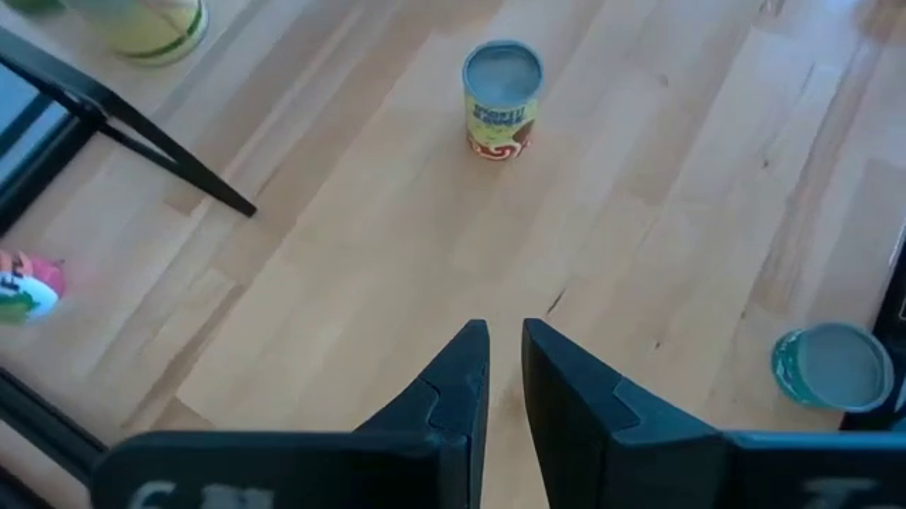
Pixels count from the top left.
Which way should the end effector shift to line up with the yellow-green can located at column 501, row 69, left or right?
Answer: Right.
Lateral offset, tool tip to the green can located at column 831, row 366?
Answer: 26.5 centimetres to the right.
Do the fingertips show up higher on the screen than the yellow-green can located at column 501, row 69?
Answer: No.
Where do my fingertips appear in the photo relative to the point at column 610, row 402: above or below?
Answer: Above.
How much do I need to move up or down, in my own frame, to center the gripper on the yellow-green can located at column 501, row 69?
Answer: 7.3 centimetres up.
